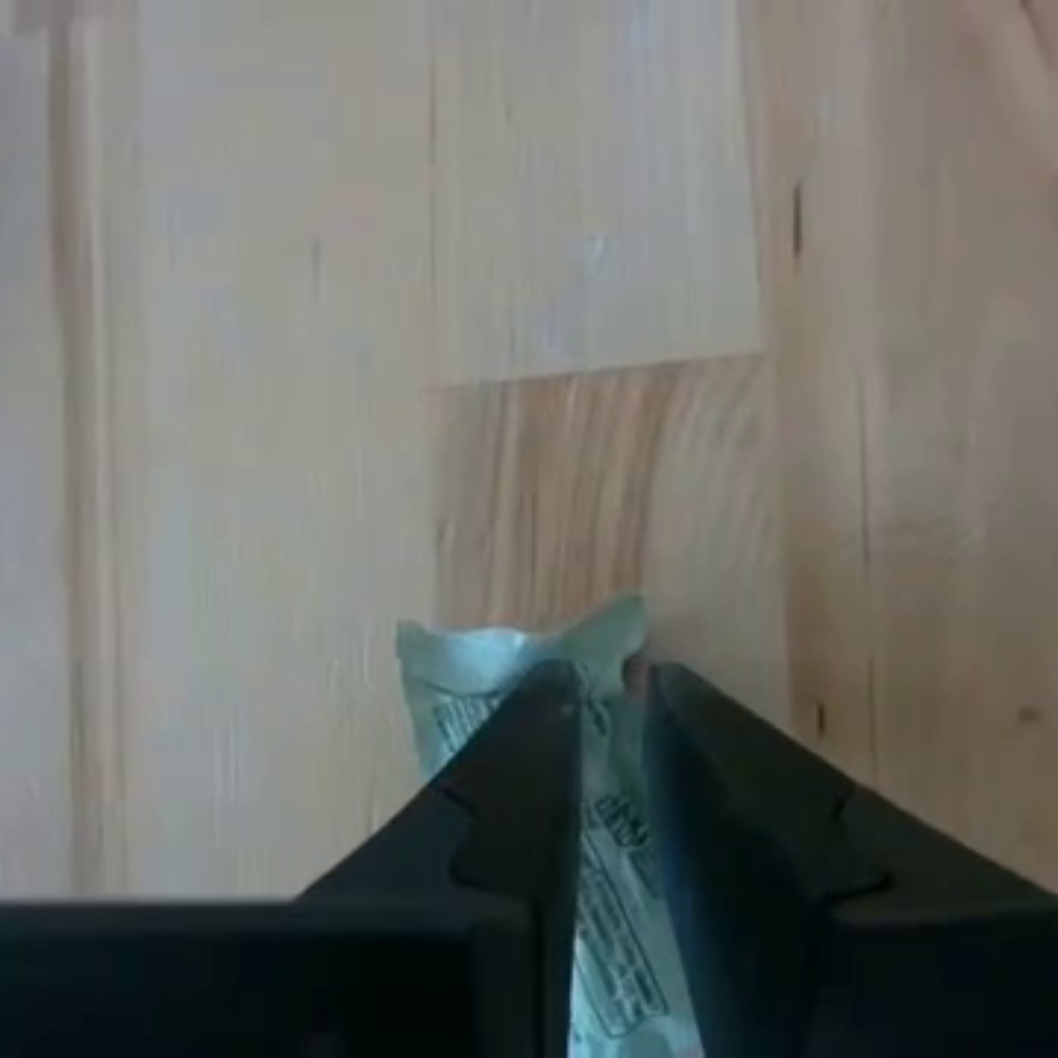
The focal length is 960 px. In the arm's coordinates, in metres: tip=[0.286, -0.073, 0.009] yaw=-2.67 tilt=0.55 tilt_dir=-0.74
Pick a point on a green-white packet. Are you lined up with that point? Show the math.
Green-white packet: at (462, 671)
Going straight down, the gripper lands at: (620, 703)
Offset right in the picture: about -0.021 m
Offset up in the picture: about 0.004 m
Picture right, in the arm's axes = (cos(yaw), sin(yaw)) = (cos(-2.67), sin(-2.67)) = (-0.891, -0.454)
Picture up, in the arm's axes = (-sin(yaw), cos(yaw)) = (0.454, -0.891)
Move = offset right * picture right + offset up * picture up = -0.021 * (-0.891, -0.454) + 0.004 * (0.454, -0.891) = (0.021, 0.006) m
New position = tip + move = (0.286, -0.073) + (0.021, 0.006) = (0.307, -0.067) m
Length of the move = sqrt(0.021^2 + 0.006^2) = 0.022 m
Lined up (within 0.02 m)? 0.022 >= 0.02, so no
